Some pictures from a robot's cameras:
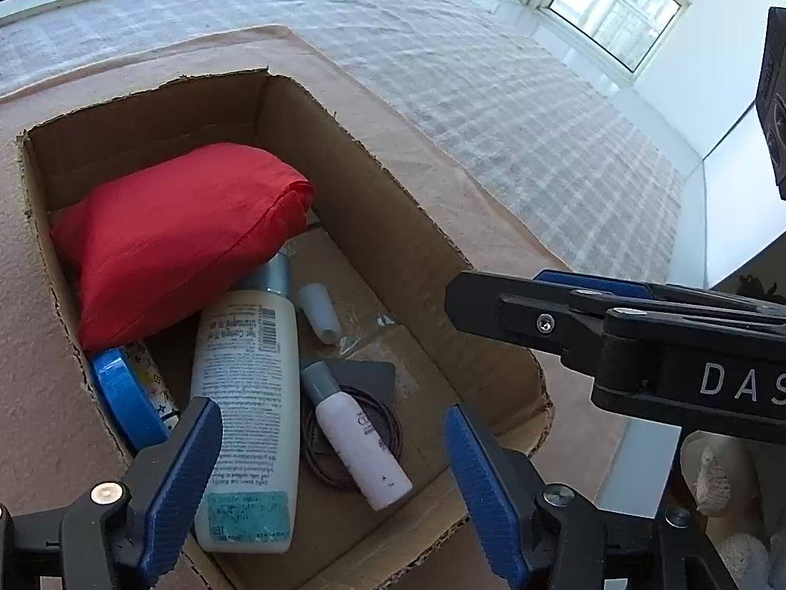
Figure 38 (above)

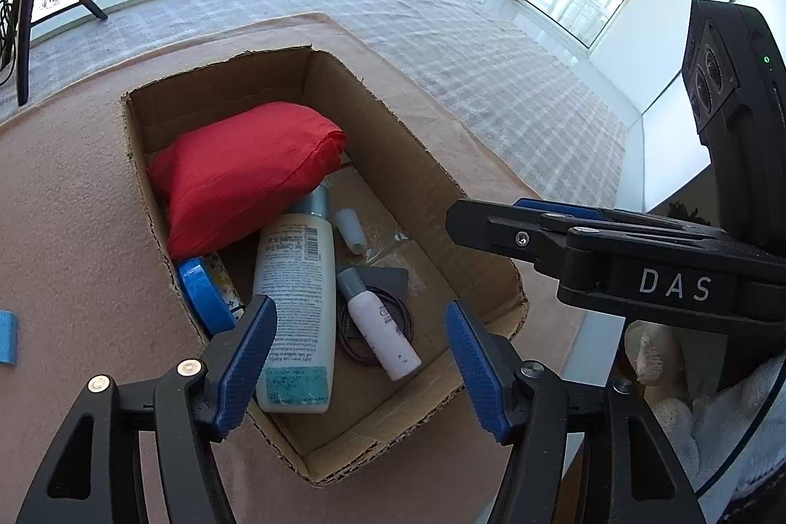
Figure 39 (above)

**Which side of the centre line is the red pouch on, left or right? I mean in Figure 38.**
Left.

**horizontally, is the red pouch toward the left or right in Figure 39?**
Left.

